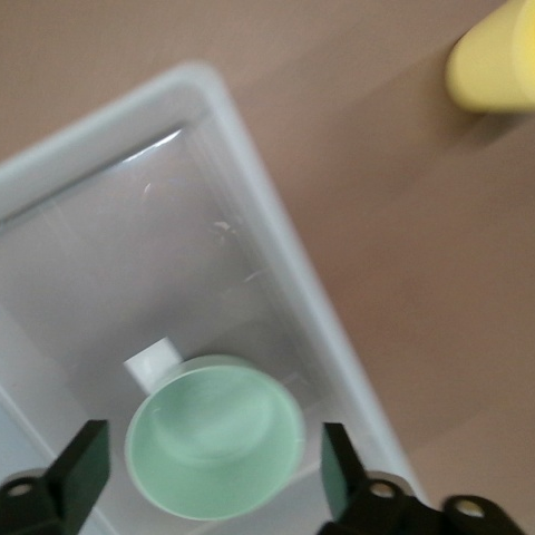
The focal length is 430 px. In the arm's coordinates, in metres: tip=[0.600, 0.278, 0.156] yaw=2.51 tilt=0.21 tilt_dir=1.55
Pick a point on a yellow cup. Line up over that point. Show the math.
Yellow cup: pixel (527, 56)
Where the gripper would land: (202, 301)
Offset right in the picture: about 0.183 m
Offset up in the picture: about 0.154 m
Picture right, in the arm's axes = (cos(yaw), sin(yaw)) = (cos(2.51), sin(2.51)) = (-0.807, 0.590)
Picture up, in the arm's axes = (-sin(yaw), cos(yaw)) = (-0.590, -0.807)
Move = offset right * picture right + offset up * picture up = 0.183 * (-0.807, 0.590) + 0.154 * (-0.590, -0.807) = (-0.239, -0.016) m
Target = tip + move = (0.600, 0.278) + (-0.239, -0.016) = (0.361, 0.262) m
Distance to move = sqrt((-0.239)^2 + (-0.016)^2) = 0.240 m
Lined up already (within 0.02 m)? 0.240 >= 0.02, so no
